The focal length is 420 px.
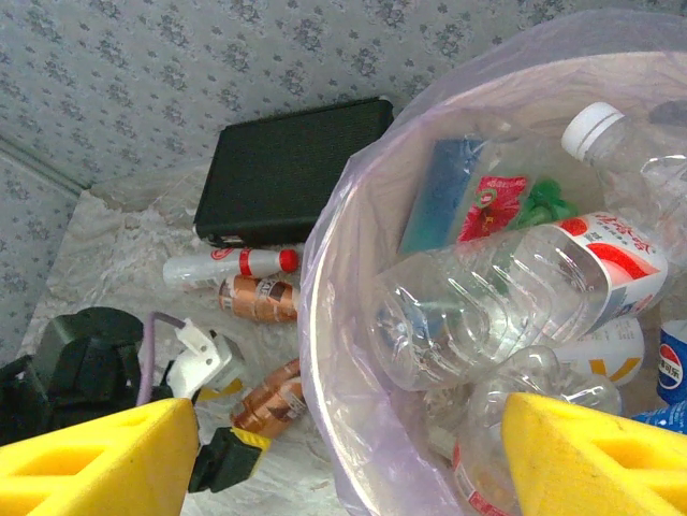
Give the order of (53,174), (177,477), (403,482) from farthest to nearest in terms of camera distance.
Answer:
1. (53,174)
2. (403,482)
3. (177,477)

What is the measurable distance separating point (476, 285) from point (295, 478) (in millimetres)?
377

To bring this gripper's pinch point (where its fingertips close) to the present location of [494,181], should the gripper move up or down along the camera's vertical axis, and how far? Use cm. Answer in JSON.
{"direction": "up", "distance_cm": 7.7}

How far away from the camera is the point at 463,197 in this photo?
256mm

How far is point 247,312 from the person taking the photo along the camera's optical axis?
54.9 centimetres

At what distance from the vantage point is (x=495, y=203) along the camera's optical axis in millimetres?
235

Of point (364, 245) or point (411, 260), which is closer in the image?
point (411, 260)

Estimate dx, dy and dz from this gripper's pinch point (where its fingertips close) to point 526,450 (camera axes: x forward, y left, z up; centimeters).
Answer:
(-1.1, -3.5, -0.3)

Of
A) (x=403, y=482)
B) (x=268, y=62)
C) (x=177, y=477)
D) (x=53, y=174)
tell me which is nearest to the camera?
(x=177, y=477)

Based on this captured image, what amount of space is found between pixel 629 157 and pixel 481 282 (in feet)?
0.35

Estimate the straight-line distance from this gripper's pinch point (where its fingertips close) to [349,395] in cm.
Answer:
11.8

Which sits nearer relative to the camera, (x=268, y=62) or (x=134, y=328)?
(x=134, y=328)

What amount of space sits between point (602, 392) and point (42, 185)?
1049mm

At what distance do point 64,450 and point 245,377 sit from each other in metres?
0.52

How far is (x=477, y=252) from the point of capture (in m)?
0.23

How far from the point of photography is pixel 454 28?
526 mm

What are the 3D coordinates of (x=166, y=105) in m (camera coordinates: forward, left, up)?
(0.695, 0.297, 0.254)

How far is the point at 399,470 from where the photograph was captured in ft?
0.61

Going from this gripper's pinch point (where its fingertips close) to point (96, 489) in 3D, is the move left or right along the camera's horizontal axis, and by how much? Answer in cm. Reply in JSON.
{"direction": "left", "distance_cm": 3.7}

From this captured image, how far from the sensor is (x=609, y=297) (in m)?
0.21

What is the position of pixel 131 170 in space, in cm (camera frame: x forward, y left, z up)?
(87.4, 44.8, 18.5)

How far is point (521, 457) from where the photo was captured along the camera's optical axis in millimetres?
85

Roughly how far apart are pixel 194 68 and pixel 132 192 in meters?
0.33

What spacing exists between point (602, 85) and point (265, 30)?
0.46 metres

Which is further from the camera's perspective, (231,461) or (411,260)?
(231,461)

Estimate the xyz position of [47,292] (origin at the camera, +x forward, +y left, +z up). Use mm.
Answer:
(809, 580, -67)

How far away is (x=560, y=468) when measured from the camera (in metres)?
0.07
